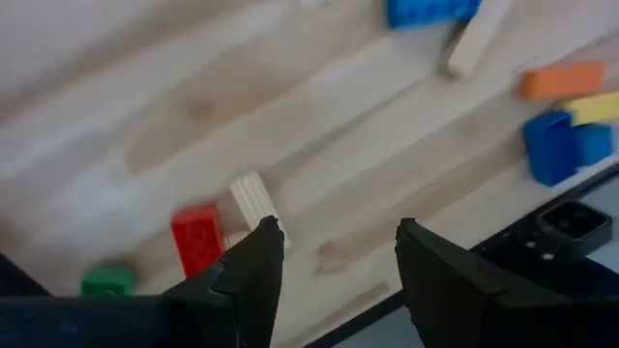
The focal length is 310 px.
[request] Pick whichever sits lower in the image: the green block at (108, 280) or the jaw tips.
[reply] The green block at (108, 280).
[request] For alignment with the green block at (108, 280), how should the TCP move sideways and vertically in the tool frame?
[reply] Left by 0.167 m; down by 0.101 m.
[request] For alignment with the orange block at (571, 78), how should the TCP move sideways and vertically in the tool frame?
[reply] Right by 0.214 m; up by 0.044 m.
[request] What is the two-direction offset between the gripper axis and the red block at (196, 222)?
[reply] Left by 0.098 m; down by 0.058 m.
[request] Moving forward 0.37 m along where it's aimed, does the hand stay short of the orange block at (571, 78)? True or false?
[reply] False.
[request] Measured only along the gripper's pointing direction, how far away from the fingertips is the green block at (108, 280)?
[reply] About 0.100 m.
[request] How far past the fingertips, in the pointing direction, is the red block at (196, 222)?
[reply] About 0.113 m.
